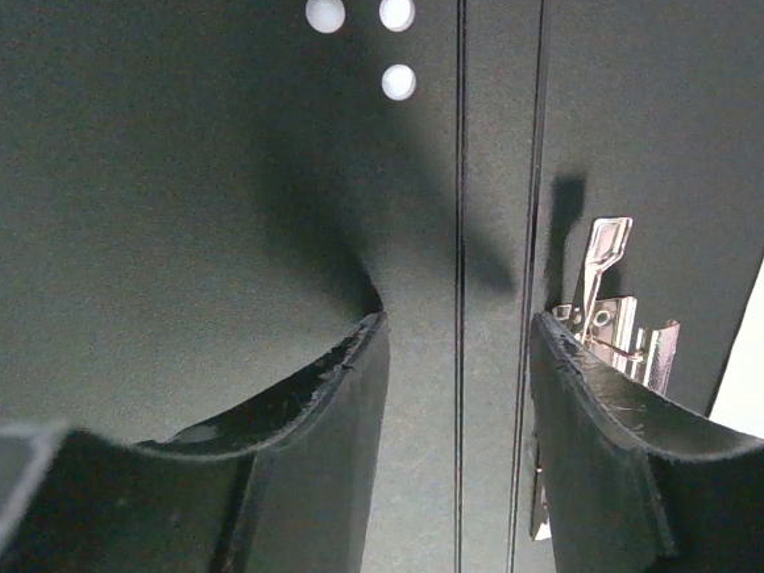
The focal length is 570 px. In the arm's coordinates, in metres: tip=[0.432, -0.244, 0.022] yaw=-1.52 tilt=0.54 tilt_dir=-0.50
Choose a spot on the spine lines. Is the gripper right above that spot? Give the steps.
Spine lines: at (460, 337)
Spot straight below the gripper: (445, 311)
Offset right in the image ≈ 0.005 m
Offset up in the image ≈ -0.009 m
Image right, in the arm's axes = (cos(yaw), sin(yaw)) = (cos(-1.52), sin(-1.52)) = (0.051, -0.999)
Image up, in the arm's axes = (-sin(yaw), cos(yaw)) = (0.999, 0.051)
Move = offset right × image right + offset up × image up = 0.005 × (0.051, -0.999) + (-0.009) × (0.999, 0.051) = (-0.009, -0.005) m
New position = tip + move = (0.432, -0.244) + (-0.009, -0.005) = (0.423, -0.249) m
Length of the move = √((-0.009)² + (-0.005)²) = 0.010 m
Lined up (within 0.02 m)? 0.010 < 0.02, so yes
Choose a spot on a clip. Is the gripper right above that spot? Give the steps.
Clip: at (613, 323)
Spot straight below the gripper: (445, 311)
Offset right in the image ≈ 0.053 m
Offset up in the image ≈ -0.013 m
Image right, in the arm's axes = (cos(yaw), sin(yaw)) = (cos(-1.52), sin(-1.52)) = (0.051, -0.999)
Image up, in the arm's axes = (-sin(yaw), cos(yaw)) = (0.999, 0.051)
Move = offset right × image right + offset up × image up = 0.053 × (0.051, -0.999) + (-0.013) × (0.999, 0.051) = (-0.010, -0.054) m
New position = tip + move = (0.432, -0.244) + (-0.010, -0.054) = (0.422, -0.298) m
Length of the move = √((-0.010)² + (-0.054)²) = 0.055 m
Lined up (within 0.02 m)? 0.055 ≥ 0.02, so no
